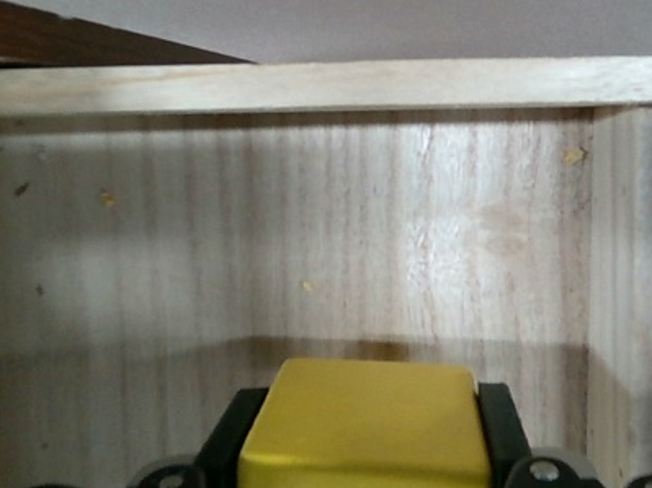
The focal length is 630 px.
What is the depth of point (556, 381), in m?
0.193
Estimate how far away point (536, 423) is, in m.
0.196
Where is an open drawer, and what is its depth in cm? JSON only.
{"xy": [296, 232], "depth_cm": 18.5}
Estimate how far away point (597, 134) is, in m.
0.175
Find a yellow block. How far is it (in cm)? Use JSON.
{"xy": [363, 457], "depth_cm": 12.1}
